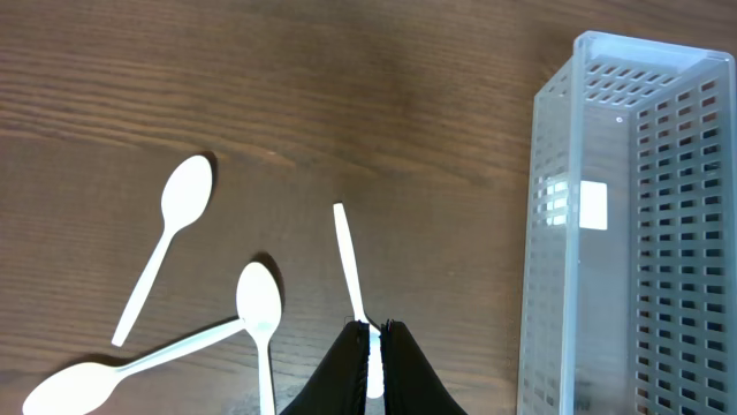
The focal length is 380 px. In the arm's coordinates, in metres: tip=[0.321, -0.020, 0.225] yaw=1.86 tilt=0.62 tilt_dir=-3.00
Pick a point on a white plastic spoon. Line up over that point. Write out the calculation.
White plastic spoon: at (259, 300)
Where the gripper would land: (340, 289)
Offset right in the image ≈ -0.068 m
Offset up in the image ≈ -0.008 m
Image right, in the arm's axes = (cos(yaw), sin(yaw)) = (cos(1.86), sin(1.86)) = (-0.285, 0.958)
Image up, in the arm's axes = (-sin(yaw), cos(yaw)) = (-0.958, -0.285)
Move = offset right · image right + offset up · image up = -0.068 · (-0.285, 0.958) + (-0.008) · (-0.958, -0.285) = (0.027, -0.063) m
Goal = tip + move = (0.321, -0.020) + (0.027, -0.063) = (0.348, -0.083) m
Length of the move = √(0.027² + (-0.063)²) = 0.069 m
Lined up to begin with (within 0.02 m)? 0.069 ≥ 0.02, so no
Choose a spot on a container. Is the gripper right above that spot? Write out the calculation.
Container: at (628, 345)
Where the gripper would land: (340, 289)
Offset right in the image ≈ 0.264 m
Offset up in the image ≈ -0.050 m
Image right, in the arm's axes = (cos(yaw), sin(yaw)) = (cos(1.86), sin(1.86)) = (-0.285, 0.958)
Image up, in the arm's axes = (-sin(yaw), cos(yaw)) = (-0.958, -0.285)
Move = offset right · image right + offset up · image up = 0.264 · (-0.285, 0.958) + (-0.050) · (-0.958, -0.285) = (-0.027, 0.267) m
Goal = tip + move = (0.321, -0.020) + (-0.027, 0.267) = (0.294, 0.247) m
Length of the move = √((-0.027)² + 0.267²) = 0.268 m
Lined up (within 0.02 m)? 0.268 ≥ 0.02, so no
